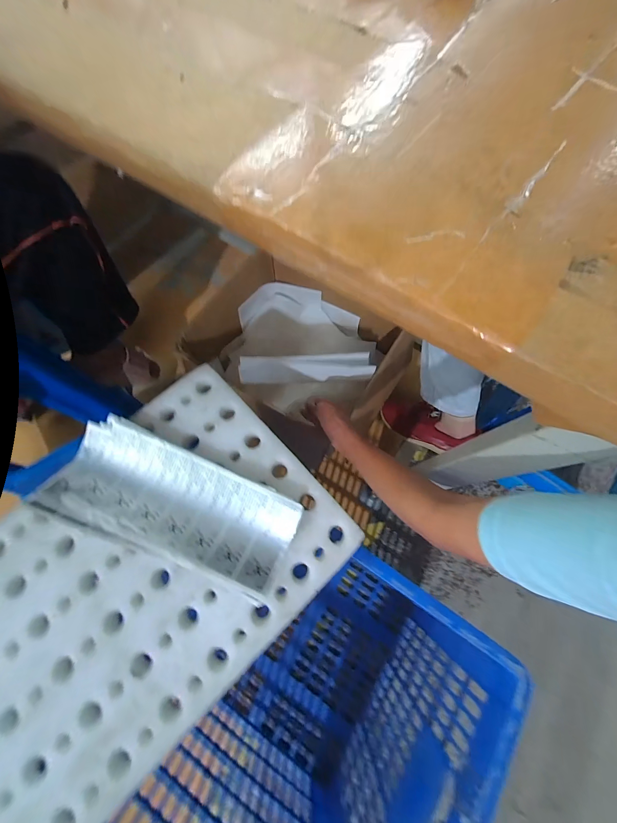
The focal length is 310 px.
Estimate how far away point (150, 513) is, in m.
0.400
